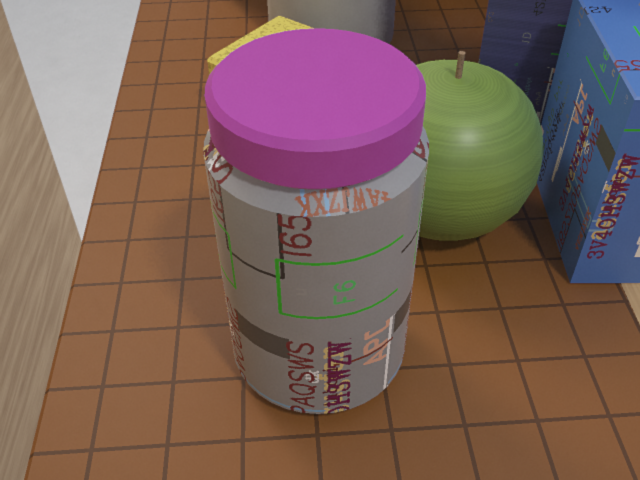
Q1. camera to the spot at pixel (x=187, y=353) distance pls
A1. 263 millimeters.

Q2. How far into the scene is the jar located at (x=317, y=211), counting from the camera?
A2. 176 millimeters.

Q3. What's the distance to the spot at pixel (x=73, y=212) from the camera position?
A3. 1679 millimeters.

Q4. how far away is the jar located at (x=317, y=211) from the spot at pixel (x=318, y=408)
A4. 87 millimeters.

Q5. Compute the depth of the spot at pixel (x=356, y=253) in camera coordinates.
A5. 187 millimeters.

